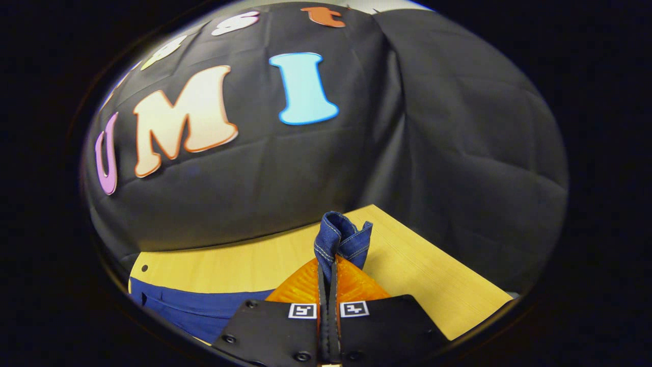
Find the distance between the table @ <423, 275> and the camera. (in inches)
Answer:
9.7in from the camera.
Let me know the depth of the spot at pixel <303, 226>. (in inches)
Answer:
Around 20.2in.
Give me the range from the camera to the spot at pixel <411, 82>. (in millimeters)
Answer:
Somewhere near 489mm.
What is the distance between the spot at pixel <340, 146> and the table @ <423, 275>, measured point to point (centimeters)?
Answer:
I get 44.0cm.
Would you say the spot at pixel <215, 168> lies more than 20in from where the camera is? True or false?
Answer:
false
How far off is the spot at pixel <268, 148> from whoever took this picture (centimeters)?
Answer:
Estimated at 39.3cm.
